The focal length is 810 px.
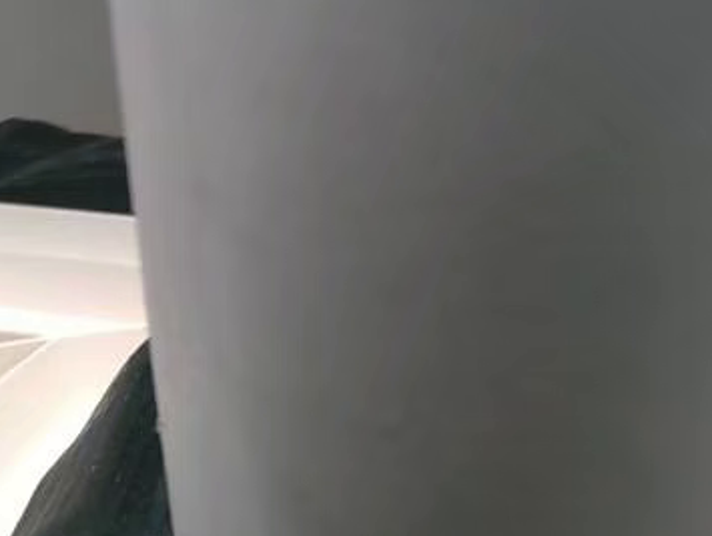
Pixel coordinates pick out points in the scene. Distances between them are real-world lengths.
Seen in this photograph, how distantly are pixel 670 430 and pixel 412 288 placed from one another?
20 millimetres

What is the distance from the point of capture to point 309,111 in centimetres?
4.9

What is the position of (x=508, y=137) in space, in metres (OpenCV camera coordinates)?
(0.009, -0.008, 0.046)

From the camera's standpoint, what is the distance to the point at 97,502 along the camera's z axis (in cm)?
6.2

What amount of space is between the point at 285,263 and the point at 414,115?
0.044 feet

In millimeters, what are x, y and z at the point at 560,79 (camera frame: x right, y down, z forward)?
(12, -11, 45)

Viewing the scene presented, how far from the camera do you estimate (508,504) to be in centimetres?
5.6

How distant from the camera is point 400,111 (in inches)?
1.84

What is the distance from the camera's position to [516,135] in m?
0.05

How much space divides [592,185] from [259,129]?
0.02 m

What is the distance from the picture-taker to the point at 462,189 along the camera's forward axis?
0.05m

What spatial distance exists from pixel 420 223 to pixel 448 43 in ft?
0.04

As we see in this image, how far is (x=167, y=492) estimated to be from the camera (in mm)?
63

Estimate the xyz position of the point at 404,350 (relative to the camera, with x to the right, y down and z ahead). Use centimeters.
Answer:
(0.3, 0.5, 5.2)

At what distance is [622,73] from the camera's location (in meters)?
0.04

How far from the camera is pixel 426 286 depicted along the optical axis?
0.05 m
